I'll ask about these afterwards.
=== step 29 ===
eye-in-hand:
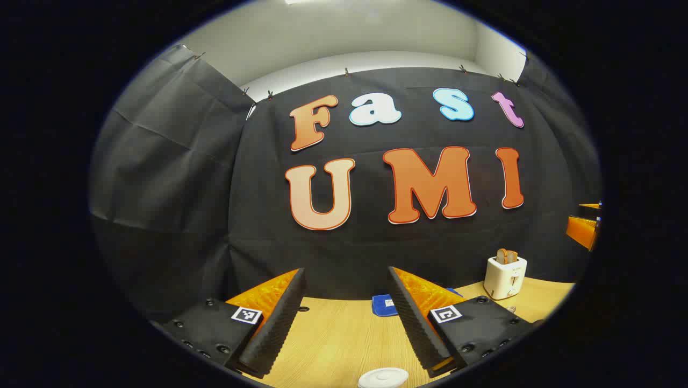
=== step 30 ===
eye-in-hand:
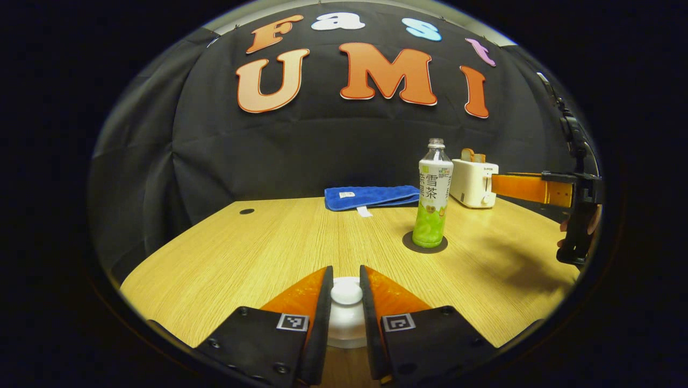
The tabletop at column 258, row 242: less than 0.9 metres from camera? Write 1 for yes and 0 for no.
1
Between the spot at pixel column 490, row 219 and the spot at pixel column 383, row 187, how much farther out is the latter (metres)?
About 0.289 metres further away.
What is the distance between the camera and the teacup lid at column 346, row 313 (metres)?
I'd say 0.089 metres.
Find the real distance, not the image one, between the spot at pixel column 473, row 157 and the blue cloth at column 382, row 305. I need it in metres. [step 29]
~0.781 metres
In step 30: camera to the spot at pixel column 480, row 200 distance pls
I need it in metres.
The depth is 0.431 metres.
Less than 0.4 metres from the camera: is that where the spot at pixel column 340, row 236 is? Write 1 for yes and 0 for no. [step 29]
0
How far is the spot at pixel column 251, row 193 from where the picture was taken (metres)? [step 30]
Around 0.651 metres.
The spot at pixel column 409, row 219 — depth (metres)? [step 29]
The camera is 0.610 metres from the spot at pixel column 409, row 219.
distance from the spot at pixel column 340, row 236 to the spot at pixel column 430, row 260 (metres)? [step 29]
~0.380 metres
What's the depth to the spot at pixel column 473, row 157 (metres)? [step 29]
0.564 metres.
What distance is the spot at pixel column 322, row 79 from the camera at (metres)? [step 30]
Roughly 0.481 metres from the viewpoint.
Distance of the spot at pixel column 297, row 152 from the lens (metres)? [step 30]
Depth: 0.600 metres.
